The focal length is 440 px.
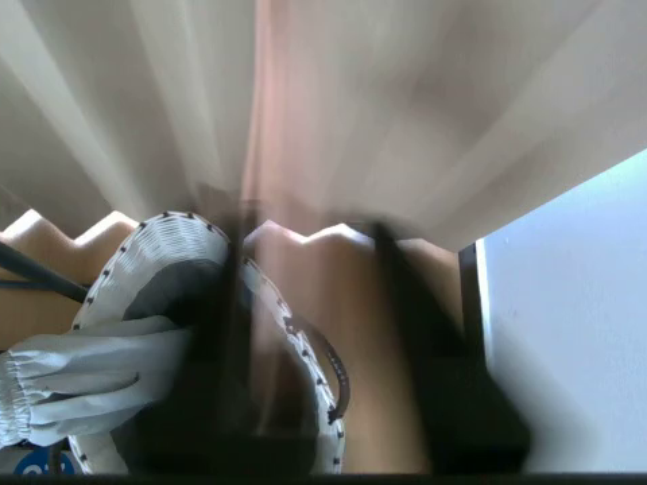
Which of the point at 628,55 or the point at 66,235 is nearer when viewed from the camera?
the point at 628,55

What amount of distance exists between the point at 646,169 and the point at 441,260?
1.870 ft

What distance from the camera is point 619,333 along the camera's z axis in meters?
0.707

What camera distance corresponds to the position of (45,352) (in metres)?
0.462

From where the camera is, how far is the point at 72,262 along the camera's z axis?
1017 mm

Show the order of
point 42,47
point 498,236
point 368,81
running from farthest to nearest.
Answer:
point 498,236
point 368,81
point 42,47

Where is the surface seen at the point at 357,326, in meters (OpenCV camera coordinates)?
(0.085, 0.209, 1.099)

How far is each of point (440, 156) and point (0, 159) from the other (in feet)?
2.364

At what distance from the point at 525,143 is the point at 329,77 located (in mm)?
348

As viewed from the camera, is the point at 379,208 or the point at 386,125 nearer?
the point at 386,125

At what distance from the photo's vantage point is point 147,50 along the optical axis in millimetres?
468

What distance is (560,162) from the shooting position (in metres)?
0.749

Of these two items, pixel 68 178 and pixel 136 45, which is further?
pixel 68 178

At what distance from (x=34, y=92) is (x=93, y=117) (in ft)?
0.535

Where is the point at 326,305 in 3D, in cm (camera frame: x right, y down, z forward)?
(0.8, 15.6, 109.7)

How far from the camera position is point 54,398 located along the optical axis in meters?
0.449

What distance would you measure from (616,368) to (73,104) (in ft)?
2.822

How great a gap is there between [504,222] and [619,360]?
389 millimetres

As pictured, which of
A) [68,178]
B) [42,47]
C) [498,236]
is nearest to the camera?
[42,47]

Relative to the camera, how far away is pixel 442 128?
64.4 cm

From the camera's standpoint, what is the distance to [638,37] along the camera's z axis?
481mm

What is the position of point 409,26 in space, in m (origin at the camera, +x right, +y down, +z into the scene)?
(0.087, -0.221, 0.451)

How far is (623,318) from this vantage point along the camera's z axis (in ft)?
2.296
